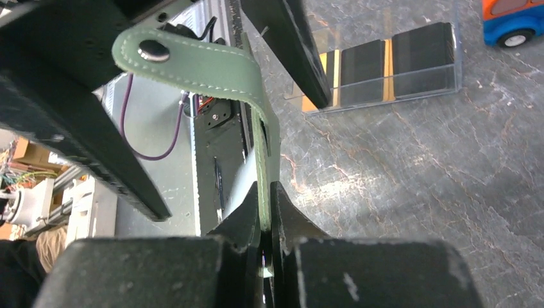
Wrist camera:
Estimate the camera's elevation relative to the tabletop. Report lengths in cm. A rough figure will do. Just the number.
34
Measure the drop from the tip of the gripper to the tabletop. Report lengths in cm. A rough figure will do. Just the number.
22
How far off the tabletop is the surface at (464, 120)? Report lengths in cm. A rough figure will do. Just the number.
0
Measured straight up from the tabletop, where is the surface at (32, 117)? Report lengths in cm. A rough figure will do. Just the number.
31
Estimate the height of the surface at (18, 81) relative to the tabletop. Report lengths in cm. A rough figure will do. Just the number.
32
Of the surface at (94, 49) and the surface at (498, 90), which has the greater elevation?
surface at (94, 49)
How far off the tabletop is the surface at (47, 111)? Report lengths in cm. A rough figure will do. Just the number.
31
